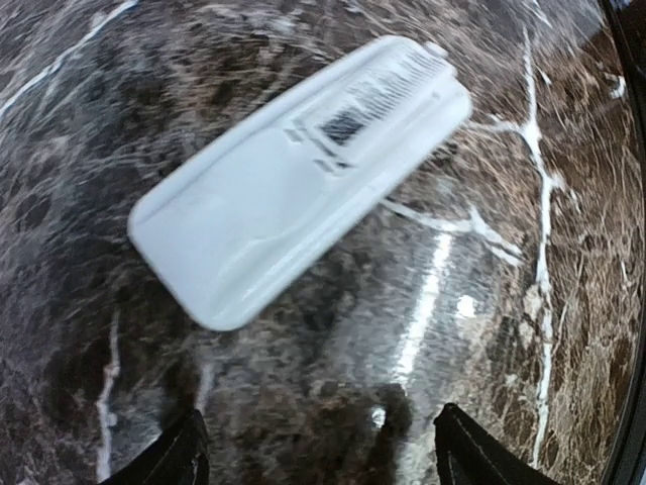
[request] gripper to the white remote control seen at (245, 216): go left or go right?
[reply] Left
